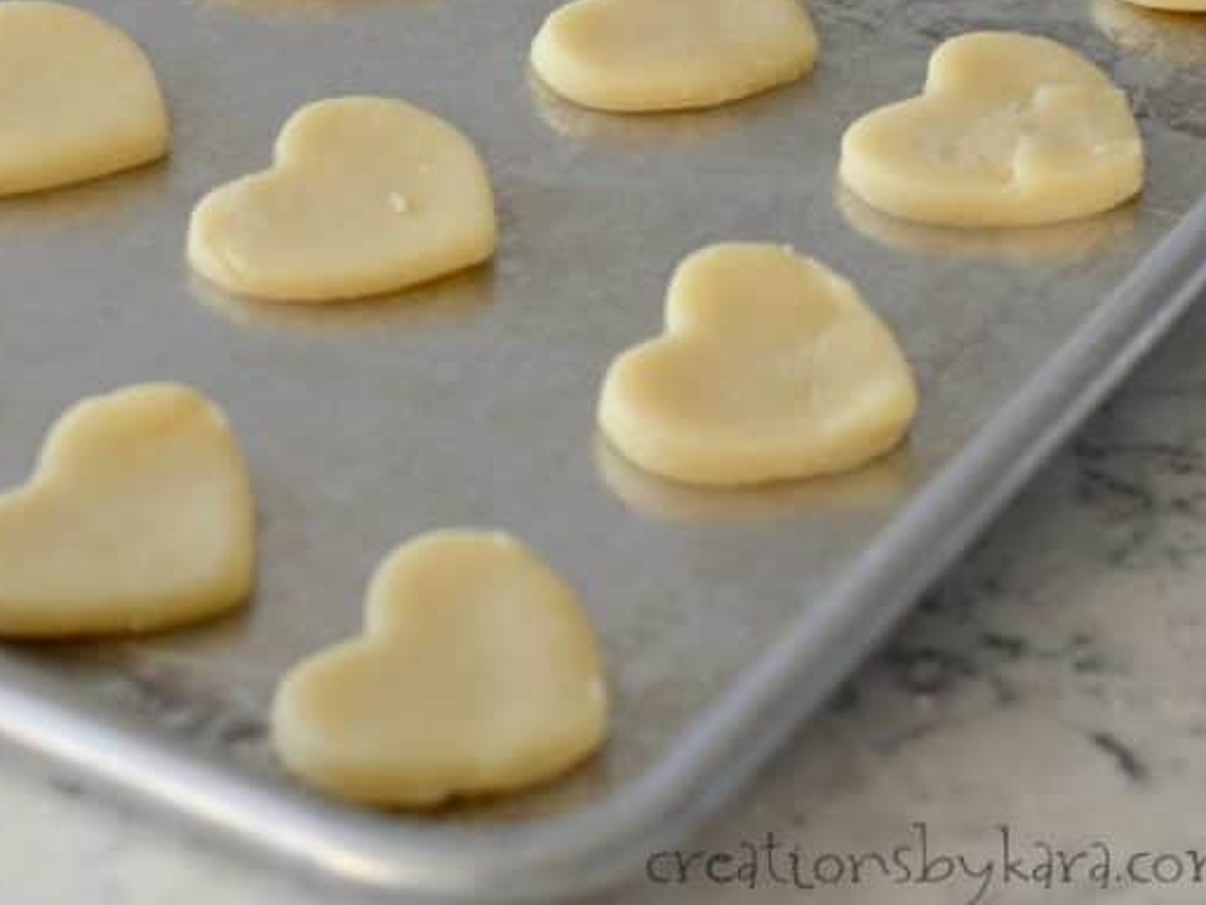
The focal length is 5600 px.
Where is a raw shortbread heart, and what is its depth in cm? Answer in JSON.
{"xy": [447, 680], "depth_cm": 79.7}
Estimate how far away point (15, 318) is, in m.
0.888
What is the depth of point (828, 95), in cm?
94.9
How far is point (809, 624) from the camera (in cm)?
80.5
